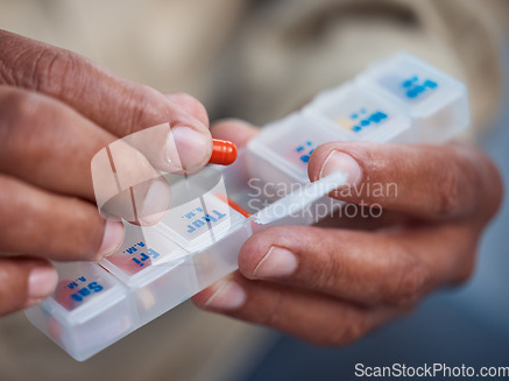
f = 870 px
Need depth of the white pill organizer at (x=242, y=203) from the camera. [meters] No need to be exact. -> 0.28
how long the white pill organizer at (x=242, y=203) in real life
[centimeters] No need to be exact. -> 14
